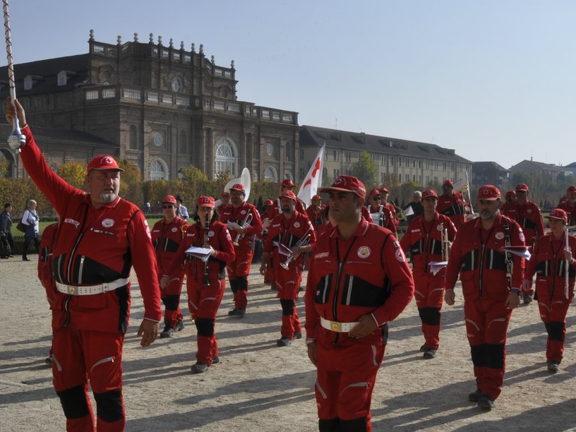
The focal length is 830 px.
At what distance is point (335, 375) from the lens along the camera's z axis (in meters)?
5.52

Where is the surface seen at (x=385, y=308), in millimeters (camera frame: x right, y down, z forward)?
(640, 604, 5407)

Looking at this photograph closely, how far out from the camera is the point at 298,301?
17367 millimetres

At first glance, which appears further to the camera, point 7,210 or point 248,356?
point 7,210

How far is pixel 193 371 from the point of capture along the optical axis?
9589 mm

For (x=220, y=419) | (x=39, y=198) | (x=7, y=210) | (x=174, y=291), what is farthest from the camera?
(x=39, y=198)

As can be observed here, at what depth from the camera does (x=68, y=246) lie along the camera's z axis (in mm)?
5852

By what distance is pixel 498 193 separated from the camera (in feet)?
28.7

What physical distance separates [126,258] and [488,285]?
3.85 metres

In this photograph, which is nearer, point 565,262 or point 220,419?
point 220,419

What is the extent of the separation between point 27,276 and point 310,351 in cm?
1798

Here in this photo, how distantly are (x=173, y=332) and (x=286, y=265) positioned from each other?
2.08 m

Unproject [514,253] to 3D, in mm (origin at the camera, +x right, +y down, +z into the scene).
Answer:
(2236, 375, 8166)

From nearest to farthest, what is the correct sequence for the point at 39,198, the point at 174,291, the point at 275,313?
the point at 174,291, the point at 275,313, the point at 39,198

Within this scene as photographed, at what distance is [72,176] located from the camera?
223 feet

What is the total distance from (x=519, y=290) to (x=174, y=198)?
18.1 ft

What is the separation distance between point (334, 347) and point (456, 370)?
4.80 m

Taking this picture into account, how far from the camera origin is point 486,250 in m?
8.25

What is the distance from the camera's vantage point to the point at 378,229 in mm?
5537

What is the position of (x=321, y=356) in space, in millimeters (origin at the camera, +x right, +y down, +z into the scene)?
(224, 937, 5516)

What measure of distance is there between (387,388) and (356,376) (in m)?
3.60

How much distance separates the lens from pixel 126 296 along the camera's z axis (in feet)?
19.3
